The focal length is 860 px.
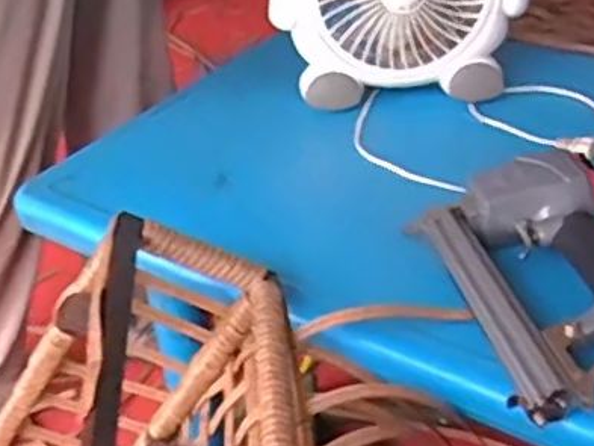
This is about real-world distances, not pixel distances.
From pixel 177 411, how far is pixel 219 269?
152 mm

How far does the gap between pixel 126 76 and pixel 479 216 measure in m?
0.490

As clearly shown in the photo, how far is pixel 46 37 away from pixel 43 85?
0.056 m

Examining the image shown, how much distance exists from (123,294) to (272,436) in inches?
5.25

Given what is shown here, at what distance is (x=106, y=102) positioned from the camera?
1.004 metres

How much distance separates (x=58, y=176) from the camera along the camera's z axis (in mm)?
841

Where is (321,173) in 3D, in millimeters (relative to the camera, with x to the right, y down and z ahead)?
(24, -49, 836)

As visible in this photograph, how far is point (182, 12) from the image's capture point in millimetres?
2226

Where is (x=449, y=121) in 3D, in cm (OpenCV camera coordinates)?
(16.0, -10.6, 89.3)

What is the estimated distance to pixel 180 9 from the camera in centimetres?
223.1

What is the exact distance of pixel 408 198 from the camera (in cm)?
79.7

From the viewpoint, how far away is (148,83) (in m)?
1.031

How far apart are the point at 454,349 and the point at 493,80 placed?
401 millimetres

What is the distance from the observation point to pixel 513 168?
70.3 centimetres

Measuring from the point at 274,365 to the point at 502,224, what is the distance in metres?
0.236

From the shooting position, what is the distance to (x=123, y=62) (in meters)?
0.988

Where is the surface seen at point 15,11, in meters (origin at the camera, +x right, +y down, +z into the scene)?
(-0.269, -0.204, 0.830)

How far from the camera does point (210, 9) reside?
93.05 inches
